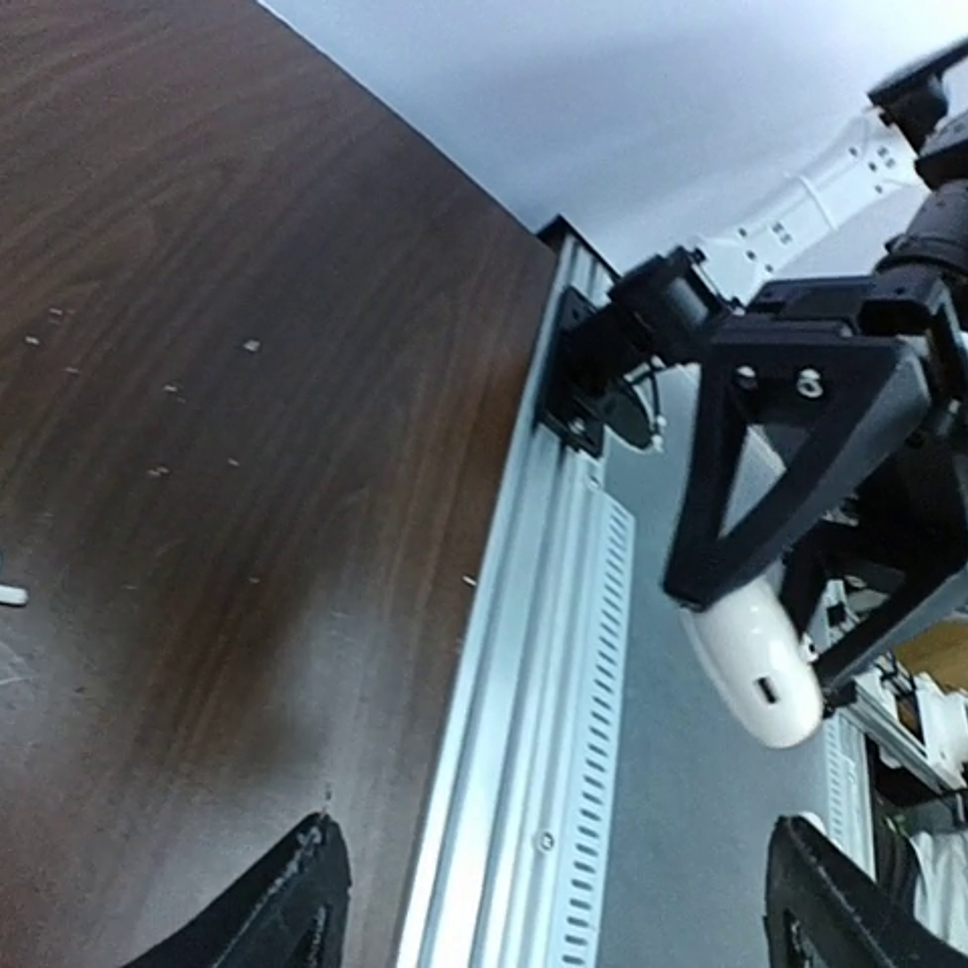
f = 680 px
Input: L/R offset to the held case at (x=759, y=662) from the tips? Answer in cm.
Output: 4.7 to the right
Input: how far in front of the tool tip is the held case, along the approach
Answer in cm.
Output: 5.9
